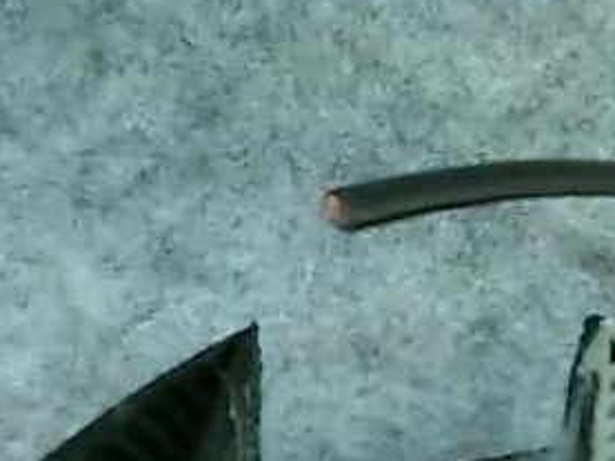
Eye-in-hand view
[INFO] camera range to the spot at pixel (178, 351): 13.7 centimeters
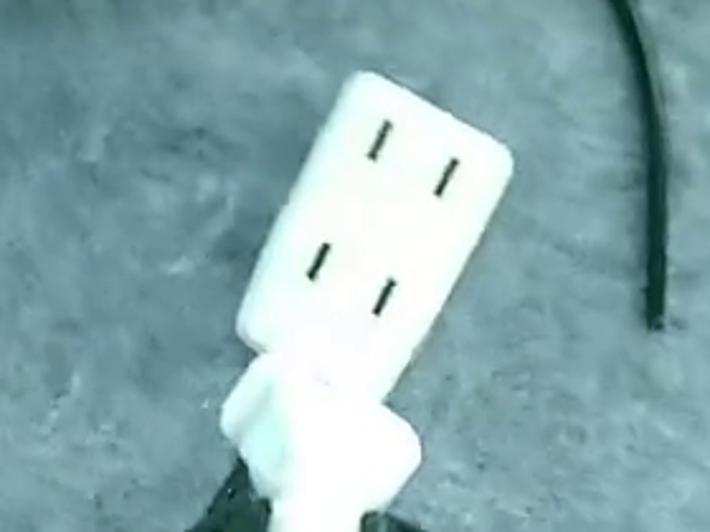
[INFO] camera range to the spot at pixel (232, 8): 20.1 centimeters
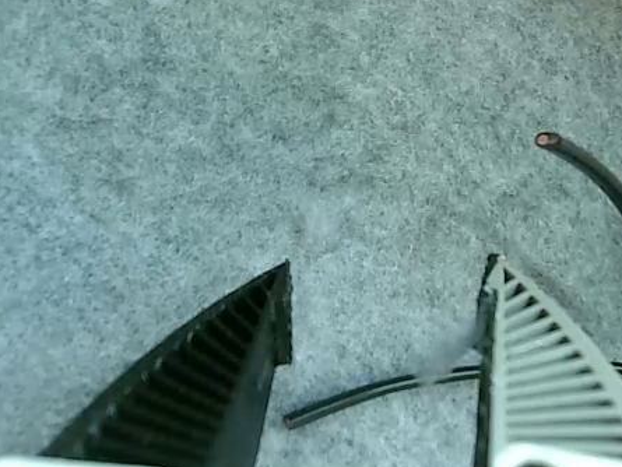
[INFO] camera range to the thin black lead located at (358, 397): 15.1 centimeters
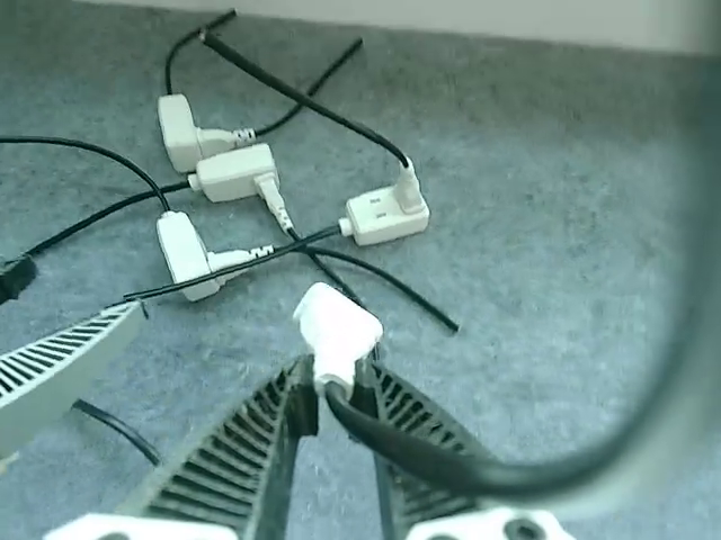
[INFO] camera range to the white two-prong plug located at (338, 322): 13.5 centimeters
